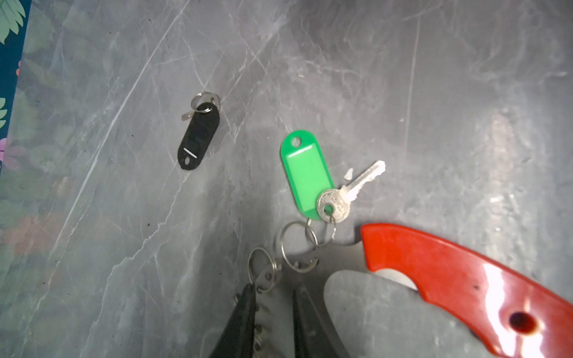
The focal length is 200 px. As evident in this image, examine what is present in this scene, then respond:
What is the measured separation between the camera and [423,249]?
0.280 ft

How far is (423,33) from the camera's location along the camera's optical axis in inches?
3.87

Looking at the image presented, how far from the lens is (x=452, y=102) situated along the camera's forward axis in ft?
0.299

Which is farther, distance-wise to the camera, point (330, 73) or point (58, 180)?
point (58, 180)

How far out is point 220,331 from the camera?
0.125m

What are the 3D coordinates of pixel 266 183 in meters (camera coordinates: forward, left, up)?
(0.123, 0.005, -0.001)

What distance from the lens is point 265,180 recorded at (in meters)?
0.124

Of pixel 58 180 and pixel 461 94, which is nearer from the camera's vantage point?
pixel 461 94

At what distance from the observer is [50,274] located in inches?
8.22

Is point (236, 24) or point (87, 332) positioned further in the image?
point (87, 332)

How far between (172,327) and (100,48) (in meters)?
0.269

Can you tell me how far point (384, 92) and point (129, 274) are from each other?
216 mm

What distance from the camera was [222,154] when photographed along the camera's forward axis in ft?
0.453

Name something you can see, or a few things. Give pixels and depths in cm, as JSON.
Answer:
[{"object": "black-fob key", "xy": [199, 136], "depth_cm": 14.4}, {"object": "green-tag key", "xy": [305, 173], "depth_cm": 11.1}]

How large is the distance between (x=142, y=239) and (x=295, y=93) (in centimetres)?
15.5

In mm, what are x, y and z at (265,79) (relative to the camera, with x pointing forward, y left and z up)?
(131, 6, 62)

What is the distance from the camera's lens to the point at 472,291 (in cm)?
7.9
